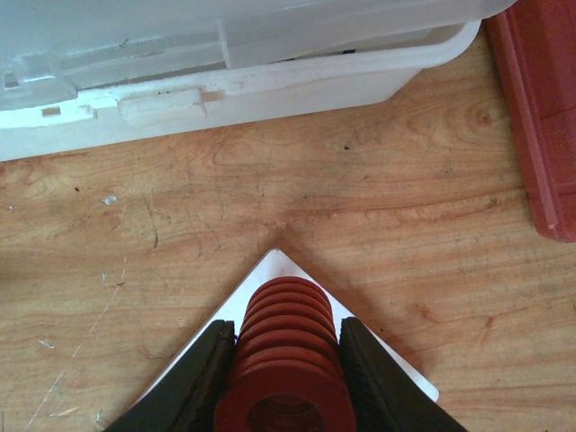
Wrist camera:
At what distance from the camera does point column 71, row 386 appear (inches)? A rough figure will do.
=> 7 in.
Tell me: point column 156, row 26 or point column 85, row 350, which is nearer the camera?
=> Point column 156, row 26.
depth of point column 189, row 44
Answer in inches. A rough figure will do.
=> 4 in.
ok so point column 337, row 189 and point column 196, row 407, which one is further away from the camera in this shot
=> Point column 337, row 189.
